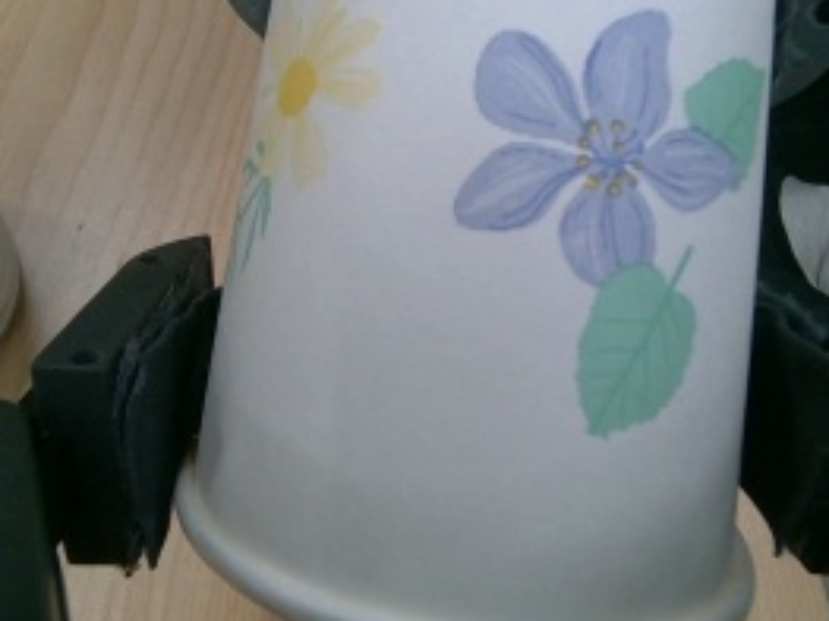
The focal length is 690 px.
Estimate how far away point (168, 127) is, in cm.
22.5
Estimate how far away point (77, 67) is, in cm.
22.9
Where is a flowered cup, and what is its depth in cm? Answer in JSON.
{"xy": [461, 474], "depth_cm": 5.2}
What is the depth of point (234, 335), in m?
0.06
